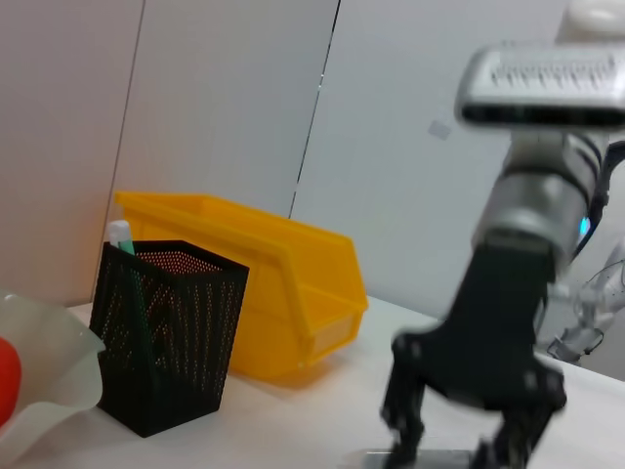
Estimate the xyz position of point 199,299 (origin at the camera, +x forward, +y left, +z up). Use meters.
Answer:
(0.384, 0.069, -0.040)

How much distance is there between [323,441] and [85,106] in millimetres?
348

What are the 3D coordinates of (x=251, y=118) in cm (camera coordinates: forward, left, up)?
(77.9, 7.2, 15.5)

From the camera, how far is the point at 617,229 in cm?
232.1

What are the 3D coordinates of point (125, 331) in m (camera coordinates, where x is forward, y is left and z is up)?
(0.387, 0.117, -0.061)

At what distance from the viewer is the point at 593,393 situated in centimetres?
67.9

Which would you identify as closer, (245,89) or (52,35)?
(52,35)

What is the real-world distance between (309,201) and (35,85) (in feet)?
1.715

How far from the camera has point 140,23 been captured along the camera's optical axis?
558mm

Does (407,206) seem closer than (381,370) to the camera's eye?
No

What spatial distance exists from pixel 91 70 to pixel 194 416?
310 millimetres

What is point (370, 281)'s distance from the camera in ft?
3.014

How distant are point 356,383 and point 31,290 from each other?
0.303 m

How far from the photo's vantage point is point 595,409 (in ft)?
2.055

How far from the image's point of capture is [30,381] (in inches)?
14.96

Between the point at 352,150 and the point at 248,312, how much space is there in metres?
0.482

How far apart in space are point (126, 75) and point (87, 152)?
0.082 meters

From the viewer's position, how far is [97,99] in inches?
21.13

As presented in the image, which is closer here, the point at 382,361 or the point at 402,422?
the point at 402,422

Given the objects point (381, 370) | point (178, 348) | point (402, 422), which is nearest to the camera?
point (402, 422)

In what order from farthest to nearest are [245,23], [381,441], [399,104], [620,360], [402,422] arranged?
[620,360] > [399,104] > [245,23] > [381,441] > [402,422]

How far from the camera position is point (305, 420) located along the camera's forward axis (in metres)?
0.454

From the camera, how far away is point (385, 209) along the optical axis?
90.5 cm
